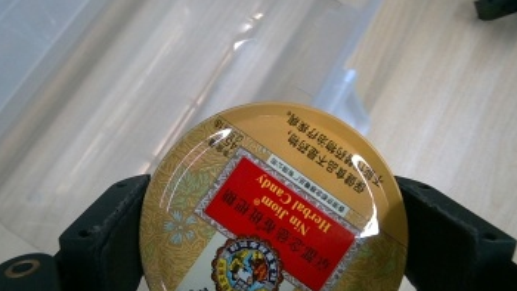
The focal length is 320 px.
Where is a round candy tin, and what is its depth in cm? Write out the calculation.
Pixel: (272, 244)
Edge pixels: (140, 228), (405, 225)
Size in the image = √((405 − 140)² + (228 − 225)²) = 265 px
Actual size ≈ 6.6 cm
Depth = focal length × actual size / size in the image = 320 × 6.6 / 265 = 8.0 cm
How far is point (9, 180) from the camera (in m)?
0.248
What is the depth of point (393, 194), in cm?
8.0
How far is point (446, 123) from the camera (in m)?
0.263
